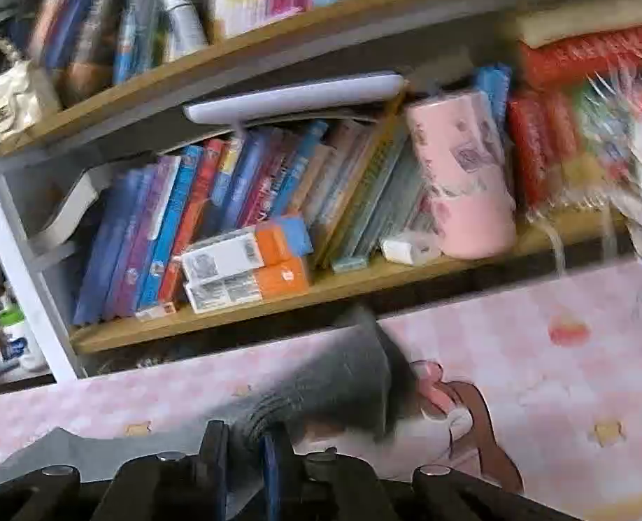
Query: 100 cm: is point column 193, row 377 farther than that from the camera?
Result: No.
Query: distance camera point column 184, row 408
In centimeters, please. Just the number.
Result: 47.9
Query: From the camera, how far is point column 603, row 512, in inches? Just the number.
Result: 8.9
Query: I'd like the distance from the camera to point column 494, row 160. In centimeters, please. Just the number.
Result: 51.2
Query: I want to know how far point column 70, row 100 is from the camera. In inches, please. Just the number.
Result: 23.7
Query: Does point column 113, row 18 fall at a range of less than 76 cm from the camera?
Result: Yes.
